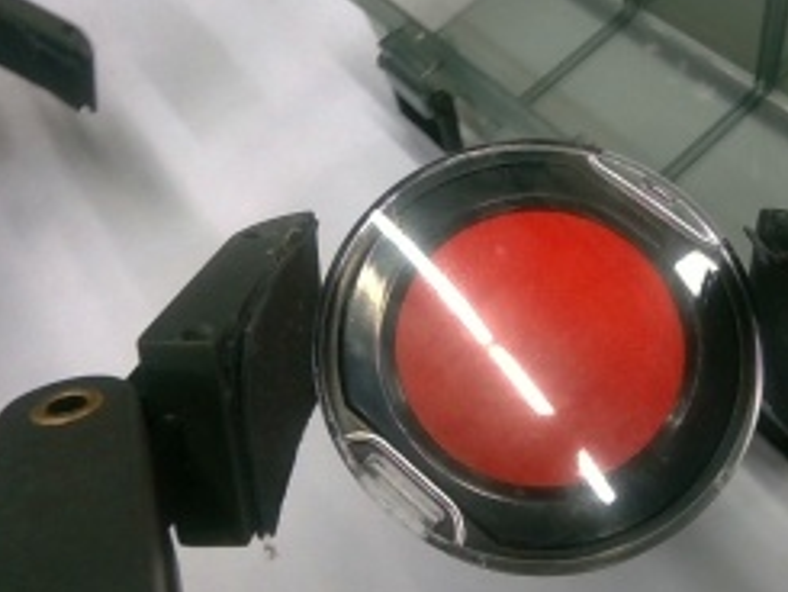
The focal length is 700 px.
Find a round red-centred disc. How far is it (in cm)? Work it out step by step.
Location: (541, 352)
Edge pixels: (397, 349), (683, 349)
Size in the image = 683 − 397 = 286 px
Actual size ≈ 3.5 cm
Distance from the camera = focal length × actual size / size in the image = 700 × 3.5 / 286 = 8.6 cm
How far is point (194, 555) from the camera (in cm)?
17.0
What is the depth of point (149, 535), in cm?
5.2
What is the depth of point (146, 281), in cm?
21.2
